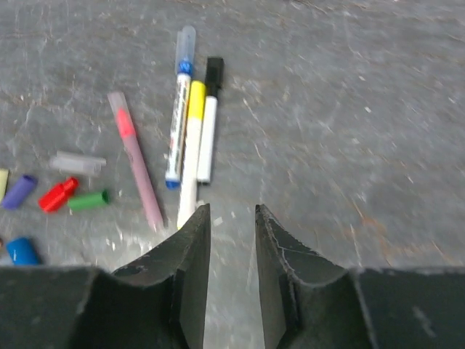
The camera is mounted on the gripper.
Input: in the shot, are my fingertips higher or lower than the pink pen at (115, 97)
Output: lower
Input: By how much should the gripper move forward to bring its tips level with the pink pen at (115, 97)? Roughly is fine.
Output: about 0.13 metres
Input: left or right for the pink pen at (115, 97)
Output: left
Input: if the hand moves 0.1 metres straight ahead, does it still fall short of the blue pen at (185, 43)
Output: yep
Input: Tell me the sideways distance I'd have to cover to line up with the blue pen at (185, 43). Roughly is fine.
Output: left 0.04 metres
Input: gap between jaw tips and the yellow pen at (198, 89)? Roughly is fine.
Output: about 0.14 metres
